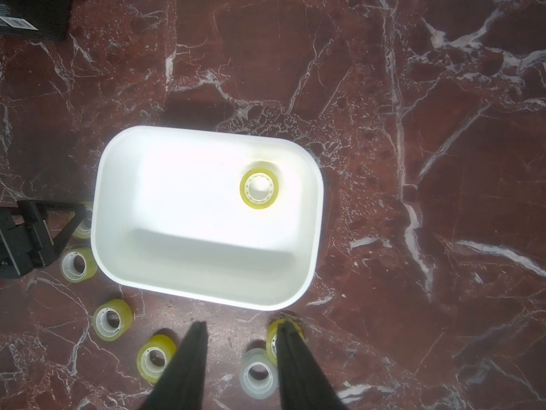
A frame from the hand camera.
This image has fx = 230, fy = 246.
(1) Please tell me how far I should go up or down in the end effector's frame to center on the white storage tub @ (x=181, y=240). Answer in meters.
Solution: You'd move 0.093 meters down.
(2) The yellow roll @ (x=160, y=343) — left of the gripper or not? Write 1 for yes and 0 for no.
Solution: 1
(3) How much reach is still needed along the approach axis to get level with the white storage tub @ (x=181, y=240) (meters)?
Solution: Estimated 0.192 meters.
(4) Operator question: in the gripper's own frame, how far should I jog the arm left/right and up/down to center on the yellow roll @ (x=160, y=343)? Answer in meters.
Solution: Go 0.105 meters left and 0.199 meters down.
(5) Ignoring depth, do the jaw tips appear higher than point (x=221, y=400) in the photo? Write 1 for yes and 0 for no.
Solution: 1.
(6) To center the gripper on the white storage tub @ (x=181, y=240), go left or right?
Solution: Left for the white storage tub @ (x=181, y=240).
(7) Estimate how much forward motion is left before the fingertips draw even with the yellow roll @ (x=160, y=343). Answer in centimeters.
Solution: 12.7 centimeters.
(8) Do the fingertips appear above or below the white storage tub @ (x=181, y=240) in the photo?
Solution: In the photo, the fingertips are below the white storage tub @ (x=181, y=240).
